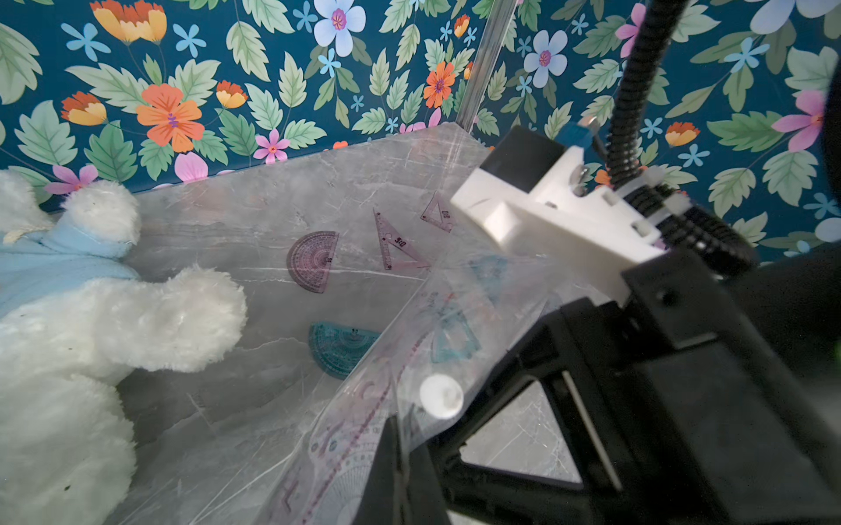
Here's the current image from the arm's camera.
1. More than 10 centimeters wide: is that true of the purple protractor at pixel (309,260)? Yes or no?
no
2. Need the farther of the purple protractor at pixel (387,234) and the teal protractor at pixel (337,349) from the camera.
The more distant is the purple protractor.
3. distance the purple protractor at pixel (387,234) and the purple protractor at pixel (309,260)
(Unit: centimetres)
Close to 12.1 centimeters.
